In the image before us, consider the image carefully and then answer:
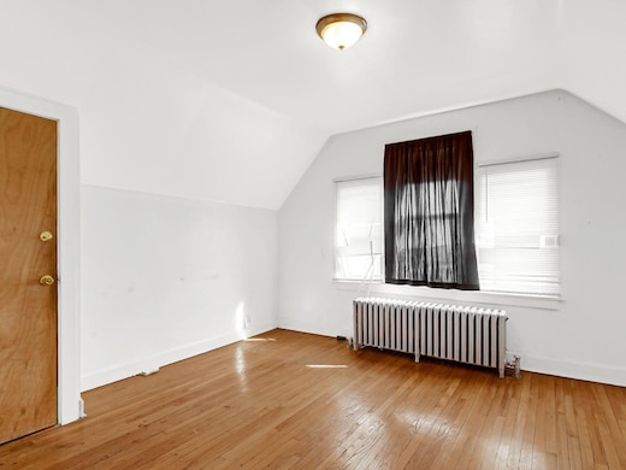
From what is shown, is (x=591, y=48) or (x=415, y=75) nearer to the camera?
(x=591, y=48)

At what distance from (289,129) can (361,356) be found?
2.81 meters

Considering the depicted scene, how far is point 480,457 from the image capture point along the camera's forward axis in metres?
2.06

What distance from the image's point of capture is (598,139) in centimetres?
325

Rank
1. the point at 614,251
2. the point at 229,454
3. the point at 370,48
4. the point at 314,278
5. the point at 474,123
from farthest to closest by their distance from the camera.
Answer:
the point at 314,278 > the point at 474,123 > the point at 614,251 > the point at 370,48 > the point at 229,454

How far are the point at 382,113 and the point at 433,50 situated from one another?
55.0 inches

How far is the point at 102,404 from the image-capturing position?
280 centimetres

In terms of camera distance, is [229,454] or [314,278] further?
[314,278]

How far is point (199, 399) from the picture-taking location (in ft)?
9.48

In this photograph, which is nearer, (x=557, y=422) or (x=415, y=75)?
(x=557, y=422)

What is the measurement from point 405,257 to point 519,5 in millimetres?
2600

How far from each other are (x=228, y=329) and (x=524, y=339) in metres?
3.39

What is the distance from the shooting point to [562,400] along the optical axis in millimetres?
2808

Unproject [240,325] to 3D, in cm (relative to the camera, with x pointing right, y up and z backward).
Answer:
(-97, -122, -467)

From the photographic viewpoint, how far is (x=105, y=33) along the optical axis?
2.37 metres

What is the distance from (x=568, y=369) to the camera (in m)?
3.29

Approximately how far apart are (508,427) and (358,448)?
1122 mm

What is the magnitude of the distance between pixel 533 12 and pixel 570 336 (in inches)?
111

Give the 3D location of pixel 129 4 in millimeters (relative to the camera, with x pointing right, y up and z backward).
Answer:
(-1061, 1329, -2124)

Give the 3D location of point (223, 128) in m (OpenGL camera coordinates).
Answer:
(-0.92, 1.09, -3.70)

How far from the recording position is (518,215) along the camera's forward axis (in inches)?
142

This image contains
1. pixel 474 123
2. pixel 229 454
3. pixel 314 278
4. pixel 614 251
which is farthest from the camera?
pixel 314 278

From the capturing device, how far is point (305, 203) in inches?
202
